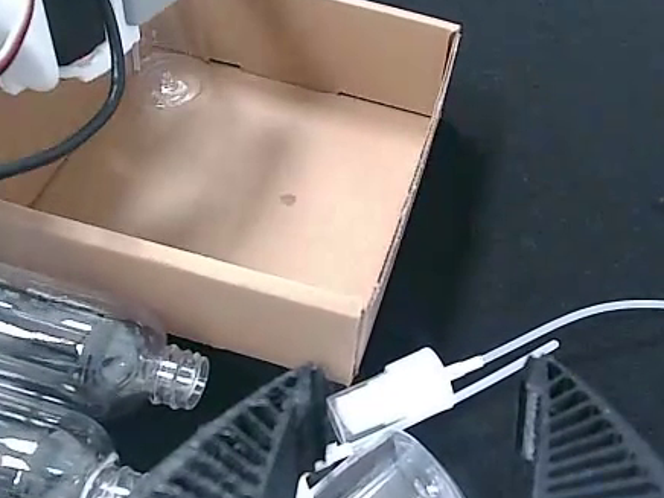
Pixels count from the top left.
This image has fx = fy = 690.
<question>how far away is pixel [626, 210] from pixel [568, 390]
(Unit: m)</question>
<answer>approx 0.203 m</answer>
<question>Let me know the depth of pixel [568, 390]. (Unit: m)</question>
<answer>It's about 0.115 m away.</answer>
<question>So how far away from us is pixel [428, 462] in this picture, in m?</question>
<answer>0.221 m or so.</answer>
